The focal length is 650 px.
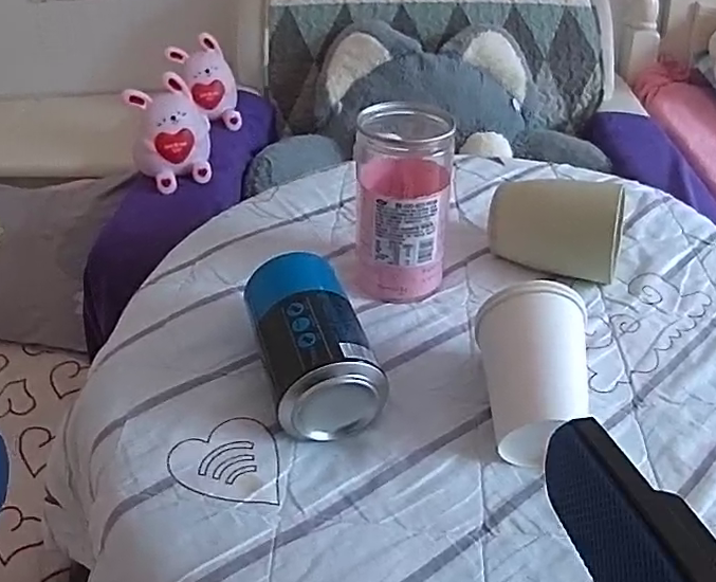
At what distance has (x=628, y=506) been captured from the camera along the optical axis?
89 millimetres

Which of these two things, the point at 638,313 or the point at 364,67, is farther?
the point at 364,67

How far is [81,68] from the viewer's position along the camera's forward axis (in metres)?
1.482

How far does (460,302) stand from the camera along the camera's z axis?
493 mm

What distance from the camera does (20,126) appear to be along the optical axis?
1.387 m

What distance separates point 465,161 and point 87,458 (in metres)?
0.476

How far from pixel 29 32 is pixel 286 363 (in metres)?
1.500

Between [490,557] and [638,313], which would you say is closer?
[490,557]

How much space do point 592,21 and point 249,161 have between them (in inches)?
29.39

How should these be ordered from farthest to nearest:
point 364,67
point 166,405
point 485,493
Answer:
1. point 364,67
2. point 166,405
3. point 485,493

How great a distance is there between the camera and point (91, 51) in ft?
4.769

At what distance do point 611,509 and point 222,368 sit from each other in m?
0.361

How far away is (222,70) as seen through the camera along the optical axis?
1.070 metres

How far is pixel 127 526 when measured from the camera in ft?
1.100

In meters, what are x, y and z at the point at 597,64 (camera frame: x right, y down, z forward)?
(0.487, -0.437, 1.184)

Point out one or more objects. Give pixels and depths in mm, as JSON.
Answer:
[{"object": "blue can", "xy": [314, 345], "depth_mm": 366}, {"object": "pink jar", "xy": [401, 202], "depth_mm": 441}]

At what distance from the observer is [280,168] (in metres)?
1.068

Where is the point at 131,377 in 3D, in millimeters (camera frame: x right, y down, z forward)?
(-151, 60, 420)
